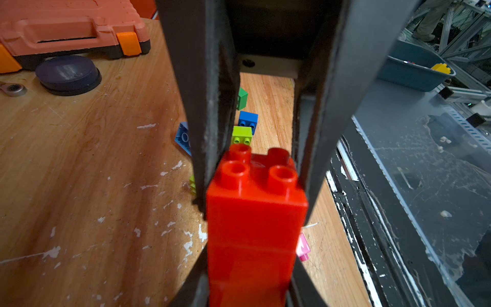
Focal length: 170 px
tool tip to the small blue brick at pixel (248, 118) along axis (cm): 21.3
